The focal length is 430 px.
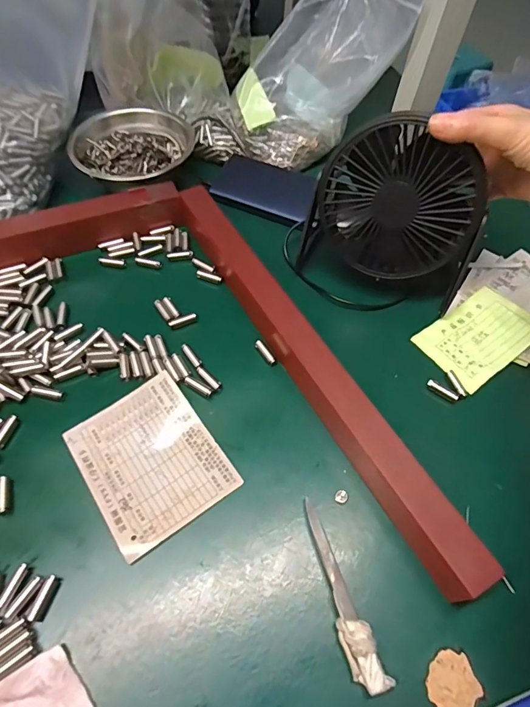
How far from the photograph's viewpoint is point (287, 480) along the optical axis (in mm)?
307

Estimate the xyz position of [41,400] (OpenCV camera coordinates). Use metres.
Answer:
(-0.173, 0.036, 0.332)

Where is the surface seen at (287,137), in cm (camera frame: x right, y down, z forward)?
(2.5, -24.5, 48.7)

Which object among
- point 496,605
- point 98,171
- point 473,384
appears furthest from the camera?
point 98,171

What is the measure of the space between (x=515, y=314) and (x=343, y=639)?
11.57 inches

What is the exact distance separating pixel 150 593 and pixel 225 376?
15.7cm

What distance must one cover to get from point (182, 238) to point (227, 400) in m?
0.191

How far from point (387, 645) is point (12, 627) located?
0.716ft

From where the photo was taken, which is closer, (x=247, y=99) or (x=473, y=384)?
(x=473, y=384)

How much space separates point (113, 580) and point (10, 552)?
2.72 inches

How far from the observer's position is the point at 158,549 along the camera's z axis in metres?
0.277

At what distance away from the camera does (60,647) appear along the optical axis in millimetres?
243

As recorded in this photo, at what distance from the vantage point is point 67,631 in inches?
9.93

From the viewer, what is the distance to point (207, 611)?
10.28 inches

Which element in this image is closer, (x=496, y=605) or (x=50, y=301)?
(x=496, y=605)

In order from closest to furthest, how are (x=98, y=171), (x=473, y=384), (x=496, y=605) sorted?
(x=496, y=605) < (x=473, y=384) < (x=98, y=171)

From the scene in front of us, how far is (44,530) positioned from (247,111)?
0.451 meters

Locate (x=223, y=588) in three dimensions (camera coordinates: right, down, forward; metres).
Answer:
(-0.026, 0.147, 0.269)

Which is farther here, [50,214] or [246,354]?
[50,214]

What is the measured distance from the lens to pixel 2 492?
0.943ft

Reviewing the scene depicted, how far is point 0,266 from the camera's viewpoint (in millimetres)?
402

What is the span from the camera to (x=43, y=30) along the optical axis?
19.24 inches

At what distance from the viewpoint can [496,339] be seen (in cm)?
36.9
